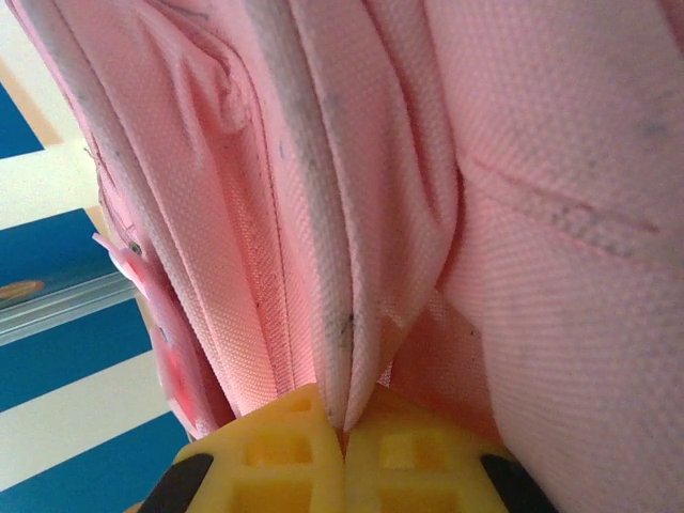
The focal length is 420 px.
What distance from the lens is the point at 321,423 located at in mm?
72

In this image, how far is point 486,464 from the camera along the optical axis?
0.199ft

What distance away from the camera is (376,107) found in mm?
64

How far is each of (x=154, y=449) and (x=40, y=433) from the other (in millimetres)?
170

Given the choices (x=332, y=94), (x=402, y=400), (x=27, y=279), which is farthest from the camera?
(x=27, y=279)

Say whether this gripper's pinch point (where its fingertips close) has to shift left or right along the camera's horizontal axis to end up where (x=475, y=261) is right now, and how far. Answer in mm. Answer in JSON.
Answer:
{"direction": "right", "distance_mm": 21}

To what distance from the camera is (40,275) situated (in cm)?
60.2

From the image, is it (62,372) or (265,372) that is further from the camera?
(62,372)

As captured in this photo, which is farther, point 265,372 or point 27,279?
point 27,279

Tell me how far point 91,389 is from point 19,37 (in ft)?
1.880

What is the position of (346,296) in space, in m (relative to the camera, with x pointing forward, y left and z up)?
(0.069, -0.001, -0.007)

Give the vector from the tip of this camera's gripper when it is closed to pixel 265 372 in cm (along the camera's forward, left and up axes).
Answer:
(0.7, 1.9, 0.6)

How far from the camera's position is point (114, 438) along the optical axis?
2.184 ft

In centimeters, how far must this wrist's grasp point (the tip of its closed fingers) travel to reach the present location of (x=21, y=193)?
47.4

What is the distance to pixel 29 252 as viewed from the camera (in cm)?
53.1

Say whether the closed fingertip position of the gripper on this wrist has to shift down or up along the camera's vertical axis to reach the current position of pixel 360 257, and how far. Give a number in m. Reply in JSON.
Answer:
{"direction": "up", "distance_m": 0.034}

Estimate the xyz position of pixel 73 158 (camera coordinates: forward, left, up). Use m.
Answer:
(0.411, 0.263, 0.097)

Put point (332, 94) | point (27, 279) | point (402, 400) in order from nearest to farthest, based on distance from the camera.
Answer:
1. point (332, 94)
2. point (402, 400)
3. point (27, 279)

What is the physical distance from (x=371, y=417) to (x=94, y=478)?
75.4cm

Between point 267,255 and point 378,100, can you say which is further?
point 267,255

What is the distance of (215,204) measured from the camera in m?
0.092

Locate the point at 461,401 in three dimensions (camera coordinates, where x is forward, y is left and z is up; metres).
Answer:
(0.082, -0.024, -0.028)

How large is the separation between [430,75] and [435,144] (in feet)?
0.034

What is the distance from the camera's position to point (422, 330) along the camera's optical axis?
86mm

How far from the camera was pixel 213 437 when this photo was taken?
2.67 inches

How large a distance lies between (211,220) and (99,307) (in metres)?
0.739

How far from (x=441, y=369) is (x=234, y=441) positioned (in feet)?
0.138
